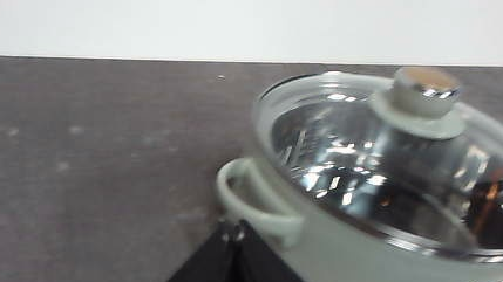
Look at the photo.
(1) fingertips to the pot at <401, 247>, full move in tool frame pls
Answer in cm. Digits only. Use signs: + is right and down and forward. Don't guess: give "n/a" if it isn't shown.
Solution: +9.6, +9.9, +14.8
